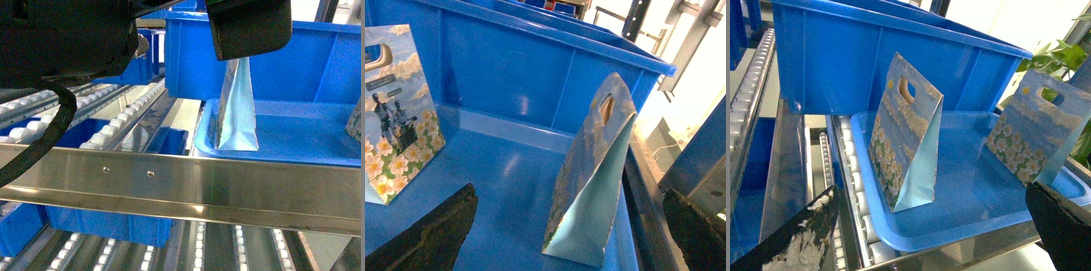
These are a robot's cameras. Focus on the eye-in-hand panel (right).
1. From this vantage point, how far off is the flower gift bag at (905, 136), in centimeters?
24.6 cm.
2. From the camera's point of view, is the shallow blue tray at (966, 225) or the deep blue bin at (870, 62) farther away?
The deep blue bin.
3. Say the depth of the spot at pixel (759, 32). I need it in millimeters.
800 mm.
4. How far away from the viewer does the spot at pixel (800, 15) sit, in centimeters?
28.2 cm.
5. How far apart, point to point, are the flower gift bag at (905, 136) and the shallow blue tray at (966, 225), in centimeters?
11.6 cm.
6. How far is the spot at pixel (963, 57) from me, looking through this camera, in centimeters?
43.2 cm.
